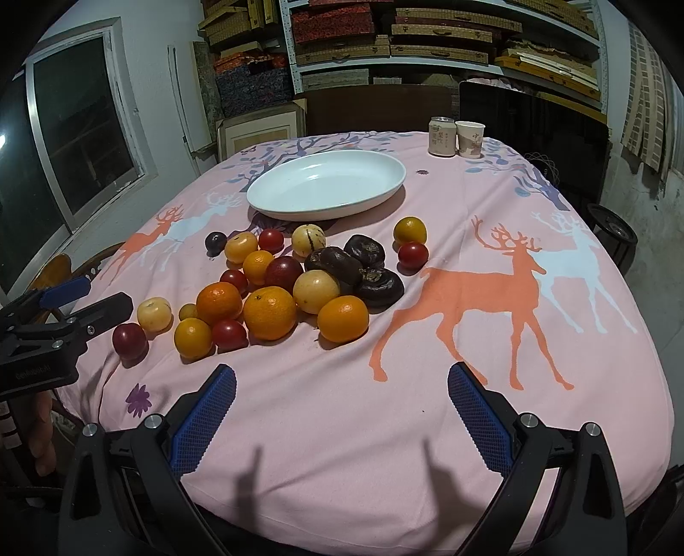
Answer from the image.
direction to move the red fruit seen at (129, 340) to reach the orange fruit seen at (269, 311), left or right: right
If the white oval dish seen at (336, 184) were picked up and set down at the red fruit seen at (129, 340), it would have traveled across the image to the left.
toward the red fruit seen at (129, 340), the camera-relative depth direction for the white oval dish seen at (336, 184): closer
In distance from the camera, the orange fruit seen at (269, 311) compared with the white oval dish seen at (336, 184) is closer.
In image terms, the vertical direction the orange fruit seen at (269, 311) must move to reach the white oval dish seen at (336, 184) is up.
